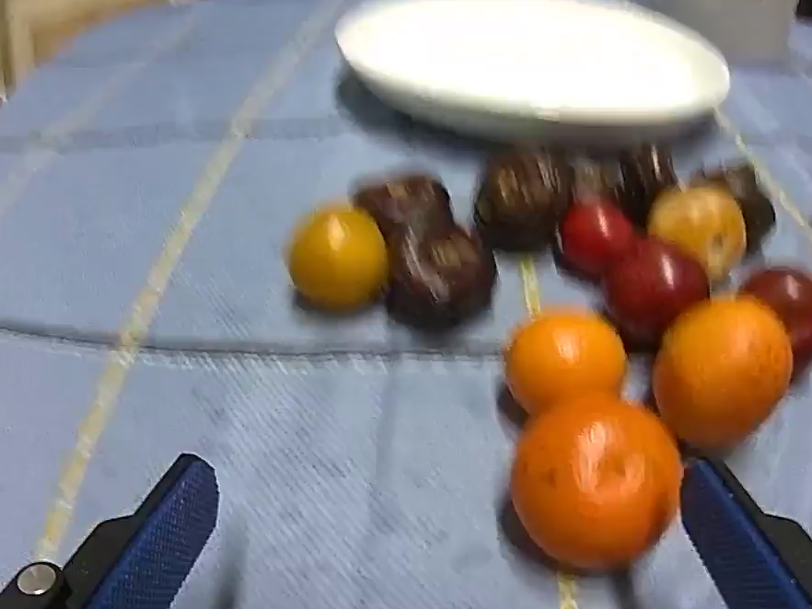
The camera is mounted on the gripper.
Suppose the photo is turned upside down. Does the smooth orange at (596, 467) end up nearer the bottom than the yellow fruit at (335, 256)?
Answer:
no
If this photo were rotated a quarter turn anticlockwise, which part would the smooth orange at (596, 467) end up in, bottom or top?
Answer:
top
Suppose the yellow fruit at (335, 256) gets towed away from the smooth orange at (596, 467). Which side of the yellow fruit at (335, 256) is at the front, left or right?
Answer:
left
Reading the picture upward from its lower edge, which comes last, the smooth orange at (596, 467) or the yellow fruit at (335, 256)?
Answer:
the yellow fruit
